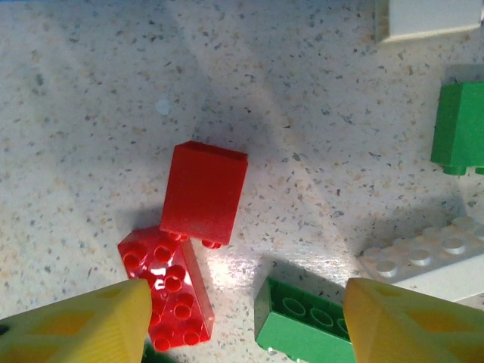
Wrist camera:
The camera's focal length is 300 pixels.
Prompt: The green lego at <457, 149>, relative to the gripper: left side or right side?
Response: It's right for the green lego at <457, 149>.

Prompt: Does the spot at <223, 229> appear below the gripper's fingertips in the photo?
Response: No.

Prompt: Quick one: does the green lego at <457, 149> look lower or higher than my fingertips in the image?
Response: The green lego at <457, 149> is higher in the image.

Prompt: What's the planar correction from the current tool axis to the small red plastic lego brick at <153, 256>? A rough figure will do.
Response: The gripper should go 0.04 meters left and 0.02 meters down.

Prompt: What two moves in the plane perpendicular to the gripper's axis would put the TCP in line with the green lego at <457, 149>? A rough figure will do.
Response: To line the gripper up with the green lego at <457, 149> in its own frame, it should move 0.10 meters right and 0.03 meters up.

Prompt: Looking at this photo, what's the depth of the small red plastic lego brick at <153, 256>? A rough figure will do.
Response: 0.14 meters or so.

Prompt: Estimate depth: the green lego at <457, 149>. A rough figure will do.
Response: Roughly 0.14 meters from the viewpoint.

